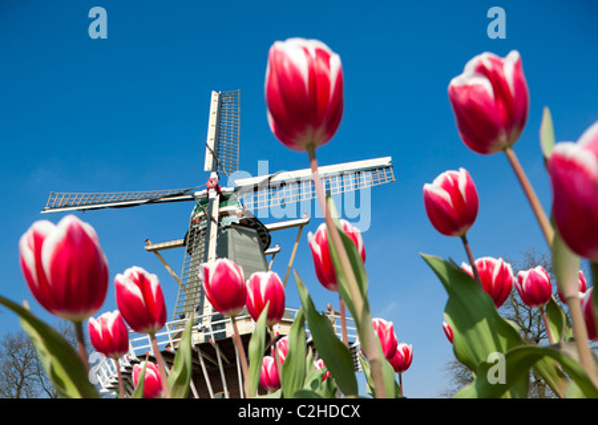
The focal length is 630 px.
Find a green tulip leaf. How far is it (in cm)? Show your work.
Pixel: (476, 323)
Edge pixels: (436, 256), (520, 396)
Span in pixels = √((520 - 436)² + (396 - 256)²) = 163 px
Actual span ≈ 11.4 cm
Depth = focal length × actual span / span in pixels = 630 × 11.4 / 163 = 44.1 cm
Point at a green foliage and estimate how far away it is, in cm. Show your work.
Pixel: (328, 344)
Edge pixels: (295, 272), (355, 395)
Span in pixels = √((355 - 295)² + (395 - 272)²) = 137 px
Actual span ≈ 9.4 cm
Depth = focal length × actual span / span in pixels = 630 × 9.4 / 137 = 43.2 cm
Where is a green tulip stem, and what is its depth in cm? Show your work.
Pixel: (352, 286)
Edge pixels: (307, 148), (384, 397)
Span in pixels = √((384 - 307)² + (397 - 148)²) = 261 px
Actual span ≈ 15.6 cm
Depth = focal length × actual span / span in pixels = 630 × 15.6 / 261 = 37.7 cm
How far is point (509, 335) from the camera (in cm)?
42.9
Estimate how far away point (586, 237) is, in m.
0.315
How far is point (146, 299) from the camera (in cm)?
54.7
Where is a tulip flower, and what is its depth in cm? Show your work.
Pixel: (496, 114)
Edge pixels: (476, 56), (549, 246)
Span in pixels = √((549 - 476)² + (246 - 56)²) = 204 px
Actual span ≈ 13.6 cm
Depth = focal length × actual span / span in pixels = 630 × 13.6 / 204 = 42.0 cm
